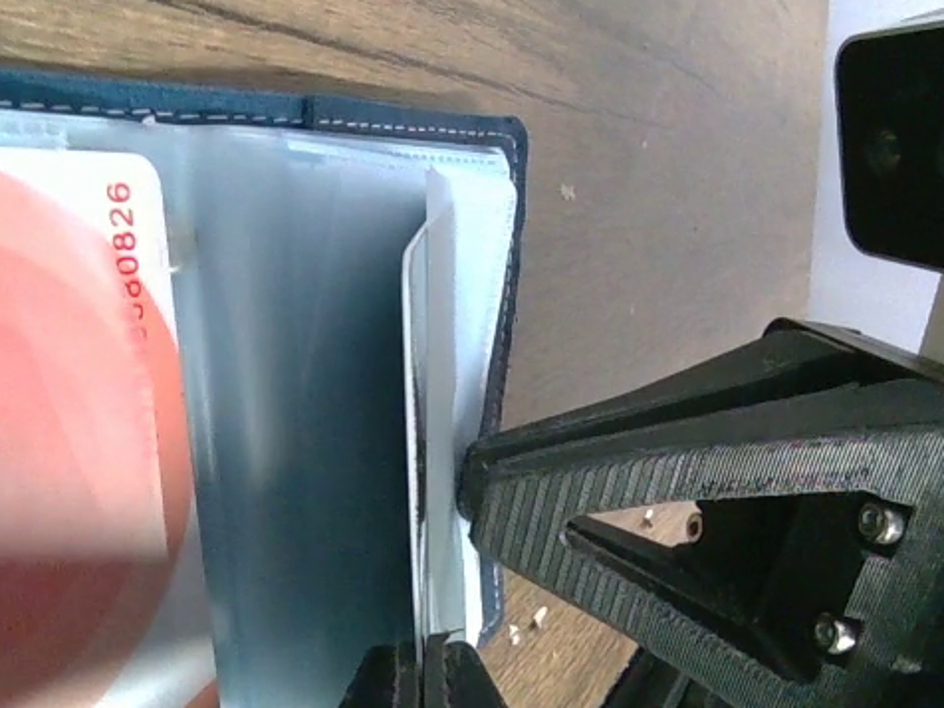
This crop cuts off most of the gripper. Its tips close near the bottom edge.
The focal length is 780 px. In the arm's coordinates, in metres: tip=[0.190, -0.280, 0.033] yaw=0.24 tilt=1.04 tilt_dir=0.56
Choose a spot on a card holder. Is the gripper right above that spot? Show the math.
Card holder: pixel (296, 197)
Where the gripper would land: (296, 651)
Gap right in the picture ≈ 0.002 m
Gap up in the picture ≈ 0.059 m
Picture right, in the arm's axes = (cos(yaw), sin(yaw)) = (cos(0.24), sin(0.24)) = (0.971, 0.238)
Picture up, in the arm's axes = (-sin(yaw), cos(yaw)) = (-0.238, 0.971)
Move = gap right * picture right + gap up * picture up = 0.002 * (0.971, 0.238) + 0.059 * (-0.238, 0.971) = (-0.012, 0.058) m
Target = tip + move = (0.190, -0.280) + (-0.012, 0.058) = (0.178, -0.222) m
Length of the move = sqrt((-0.012)^2 + 0.058^2) = 0.059 m
Lined up (within 0.02 m)? 0.059 >= 0.02, so no
